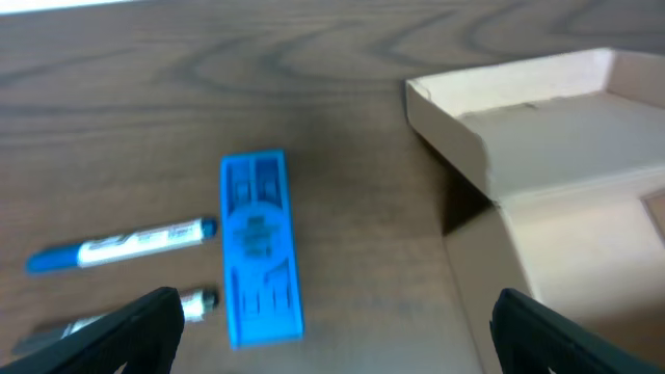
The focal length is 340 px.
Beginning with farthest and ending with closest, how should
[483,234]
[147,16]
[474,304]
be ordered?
[147,16] → [474,304] → [483,234]

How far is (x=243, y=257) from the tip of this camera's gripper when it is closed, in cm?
16.2

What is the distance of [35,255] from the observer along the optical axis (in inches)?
9.92

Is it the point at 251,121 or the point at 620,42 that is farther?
the point at 620,42

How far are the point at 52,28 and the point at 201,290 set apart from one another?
307 mm

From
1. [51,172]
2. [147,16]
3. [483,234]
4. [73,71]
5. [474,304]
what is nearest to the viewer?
[483,234]

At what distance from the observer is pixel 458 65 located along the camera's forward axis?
0.335 m

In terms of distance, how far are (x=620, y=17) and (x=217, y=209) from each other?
1.523 ft

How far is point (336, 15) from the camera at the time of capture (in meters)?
0.350

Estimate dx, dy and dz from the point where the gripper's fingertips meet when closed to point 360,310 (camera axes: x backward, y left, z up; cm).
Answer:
(-16.4, -2.0, -6.0)

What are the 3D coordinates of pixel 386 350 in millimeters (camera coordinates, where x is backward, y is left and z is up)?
(-250, -38, -121)

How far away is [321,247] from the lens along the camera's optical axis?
10.75 inches

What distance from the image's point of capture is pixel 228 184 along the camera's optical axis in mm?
263

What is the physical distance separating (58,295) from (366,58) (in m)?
0.330

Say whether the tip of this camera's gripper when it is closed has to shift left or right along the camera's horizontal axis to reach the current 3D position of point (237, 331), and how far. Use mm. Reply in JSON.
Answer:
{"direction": "left", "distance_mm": 68}

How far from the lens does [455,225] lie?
0.283 metres

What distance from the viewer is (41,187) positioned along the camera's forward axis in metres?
0.281

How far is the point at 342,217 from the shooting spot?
0.924 feet

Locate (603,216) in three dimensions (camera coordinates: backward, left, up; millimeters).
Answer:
(-288, -231, -25)

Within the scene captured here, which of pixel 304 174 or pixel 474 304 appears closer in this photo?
pixel 474 304

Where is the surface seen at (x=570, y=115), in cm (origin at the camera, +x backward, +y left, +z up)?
(-27.9, -19.7, 6.0)

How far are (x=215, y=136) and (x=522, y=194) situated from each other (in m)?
0.245

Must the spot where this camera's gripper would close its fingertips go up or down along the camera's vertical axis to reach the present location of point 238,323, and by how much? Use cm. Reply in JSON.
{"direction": "down", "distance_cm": 6.3}

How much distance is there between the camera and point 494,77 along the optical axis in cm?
29.4

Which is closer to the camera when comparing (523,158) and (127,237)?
(523,158)

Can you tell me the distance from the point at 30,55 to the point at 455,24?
1.389 ft

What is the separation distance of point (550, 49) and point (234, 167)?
338mm
